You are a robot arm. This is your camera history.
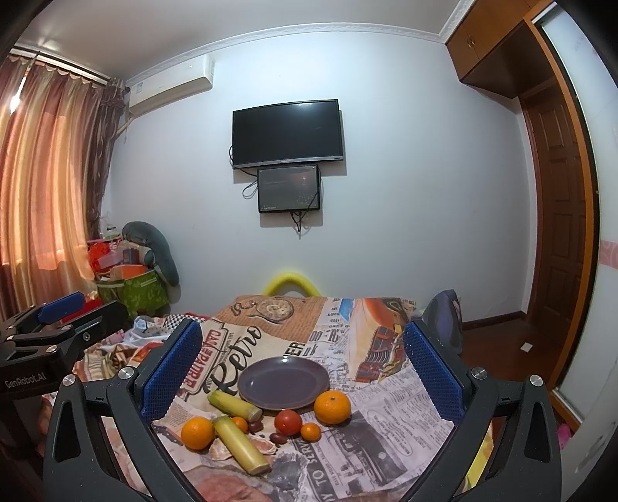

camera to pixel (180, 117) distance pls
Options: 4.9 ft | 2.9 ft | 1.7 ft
4.9 ft
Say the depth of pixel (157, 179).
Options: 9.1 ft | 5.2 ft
5.2 ft
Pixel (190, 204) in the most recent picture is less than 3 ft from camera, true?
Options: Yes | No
No
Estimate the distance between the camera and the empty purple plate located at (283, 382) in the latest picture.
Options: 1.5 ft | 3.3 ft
1.5 ft
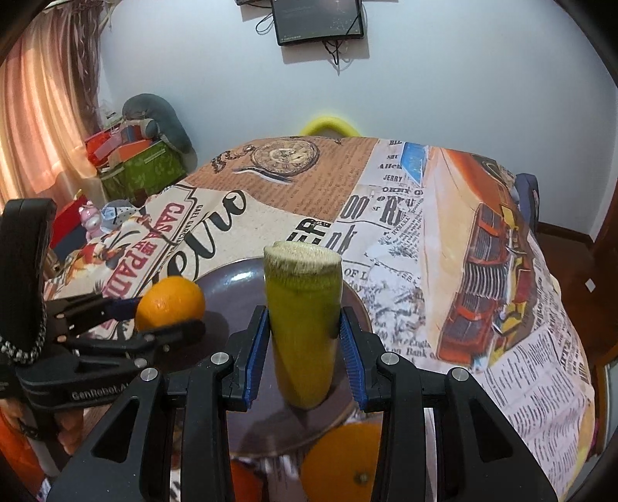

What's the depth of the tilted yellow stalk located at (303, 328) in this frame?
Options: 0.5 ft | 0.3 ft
0.3 ft
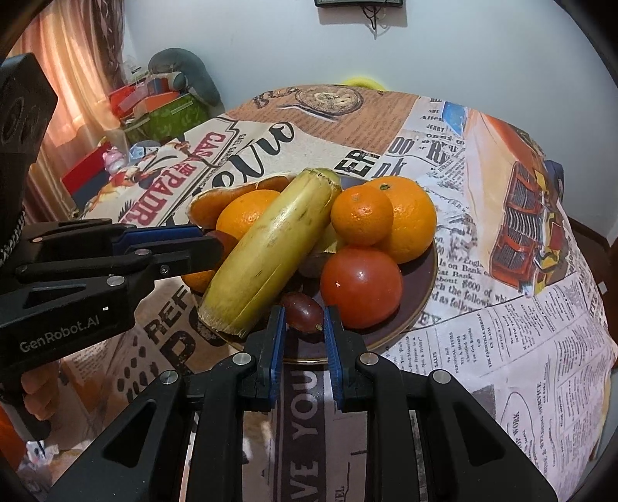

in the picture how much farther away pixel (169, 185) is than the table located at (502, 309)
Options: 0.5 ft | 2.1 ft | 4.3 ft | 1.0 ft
0.5 ft
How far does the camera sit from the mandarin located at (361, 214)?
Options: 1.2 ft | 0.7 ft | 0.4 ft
0.4 ft
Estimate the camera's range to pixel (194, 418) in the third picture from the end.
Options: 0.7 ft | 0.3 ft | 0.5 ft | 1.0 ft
1.0 ft
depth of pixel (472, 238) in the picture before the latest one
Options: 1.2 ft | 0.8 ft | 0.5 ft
0.8 ft
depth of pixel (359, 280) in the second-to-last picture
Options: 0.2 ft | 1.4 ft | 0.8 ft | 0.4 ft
0.8 ft
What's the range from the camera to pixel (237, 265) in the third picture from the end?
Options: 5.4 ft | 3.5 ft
5.4 ft
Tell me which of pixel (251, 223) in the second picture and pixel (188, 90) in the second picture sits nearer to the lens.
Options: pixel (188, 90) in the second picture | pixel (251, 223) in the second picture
pixel (251, 223) in the second picture
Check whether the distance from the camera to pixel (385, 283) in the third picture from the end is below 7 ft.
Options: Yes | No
Yes
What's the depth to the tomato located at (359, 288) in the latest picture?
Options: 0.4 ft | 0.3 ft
0.4 ft
